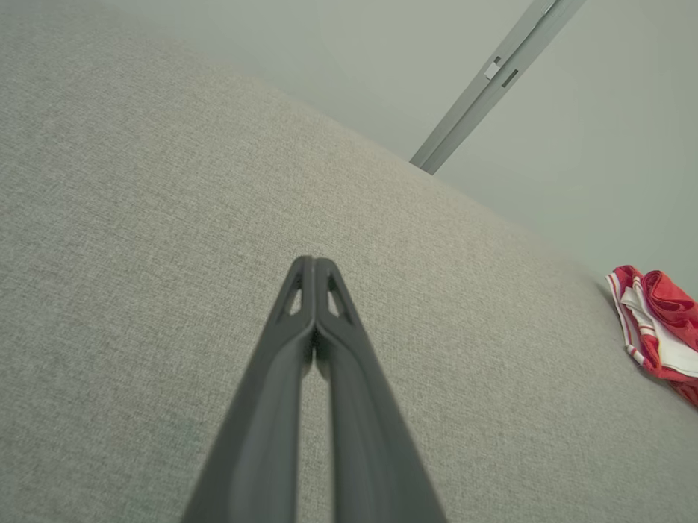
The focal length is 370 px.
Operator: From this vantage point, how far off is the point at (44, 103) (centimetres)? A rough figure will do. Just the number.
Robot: 19
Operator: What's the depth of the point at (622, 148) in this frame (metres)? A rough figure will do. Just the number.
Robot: 0.68
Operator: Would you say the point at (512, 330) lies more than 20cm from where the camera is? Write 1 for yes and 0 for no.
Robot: 1
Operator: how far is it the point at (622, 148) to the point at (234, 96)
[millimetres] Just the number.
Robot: 683
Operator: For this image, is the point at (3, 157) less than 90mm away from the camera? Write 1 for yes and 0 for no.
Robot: 0
